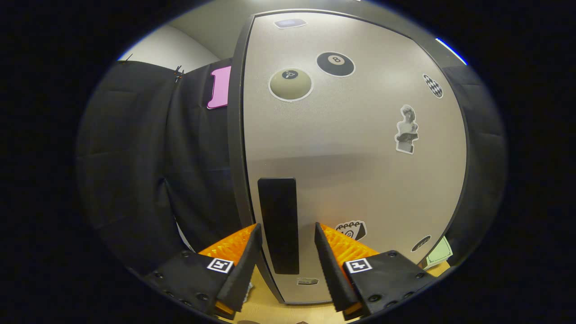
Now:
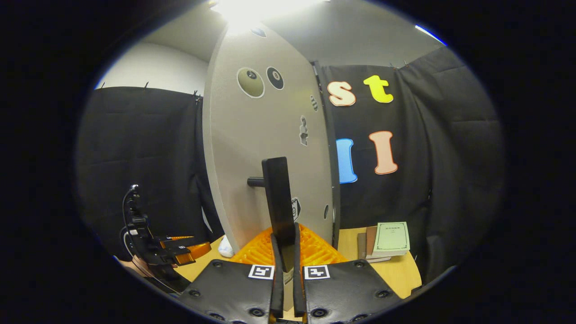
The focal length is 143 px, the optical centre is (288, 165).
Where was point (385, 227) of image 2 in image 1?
hidden
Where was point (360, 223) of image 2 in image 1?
hidden
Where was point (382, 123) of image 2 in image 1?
hidden
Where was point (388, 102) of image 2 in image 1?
hidden
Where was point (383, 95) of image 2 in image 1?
hidden
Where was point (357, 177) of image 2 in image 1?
hidden
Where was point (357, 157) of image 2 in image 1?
hidden
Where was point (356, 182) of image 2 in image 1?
hidden
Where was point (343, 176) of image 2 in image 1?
hidden
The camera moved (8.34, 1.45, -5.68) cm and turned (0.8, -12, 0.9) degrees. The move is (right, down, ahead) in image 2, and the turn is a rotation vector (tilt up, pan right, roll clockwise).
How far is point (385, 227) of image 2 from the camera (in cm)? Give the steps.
Match in image 1: hidden, so can't triangulate
Depth ≈ 55.5 cm
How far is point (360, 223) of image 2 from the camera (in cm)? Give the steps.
Match in image 1: hidden, so can't triangulate
Depth ≈ 83.3 cm
